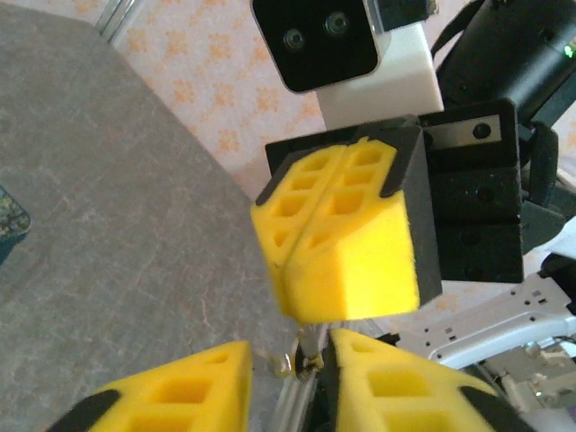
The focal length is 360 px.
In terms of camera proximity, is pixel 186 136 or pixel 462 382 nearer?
pixel 462 382

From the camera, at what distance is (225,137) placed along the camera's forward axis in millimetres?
765

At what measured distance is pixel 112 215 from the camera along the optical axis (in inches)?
17.46

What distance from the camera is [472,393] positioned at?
0.061 metres

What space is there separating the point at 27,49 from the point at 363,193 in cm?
63.1

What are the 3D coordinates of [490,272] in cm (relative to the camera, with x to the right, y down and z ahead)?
(7.8, 2.1, 13.2)

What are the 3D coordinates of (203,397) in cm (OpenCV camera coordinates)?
(-1.5, 3.5, 6.8)

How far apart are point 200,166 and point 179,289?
295 millimetres

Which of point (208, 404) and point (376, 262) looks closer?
point (208, 404)

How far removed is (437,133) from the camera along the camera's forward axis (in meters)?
0.136

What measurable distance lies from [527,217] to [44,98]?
1.871ft

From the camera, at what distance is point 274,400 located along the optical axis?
450 millimetres

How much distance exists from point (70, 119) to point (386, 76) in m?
0.499

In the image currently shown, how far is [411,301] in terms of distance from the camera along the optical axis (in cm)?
9.3

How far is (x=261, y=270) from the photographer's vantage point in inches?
24.06

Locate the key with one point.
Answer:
(307,346)

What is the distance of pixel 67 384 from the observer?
0.294m

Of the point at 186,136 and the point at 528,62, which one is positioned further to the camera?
the point at 186,136

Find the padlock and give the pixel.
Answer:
[292, 364]
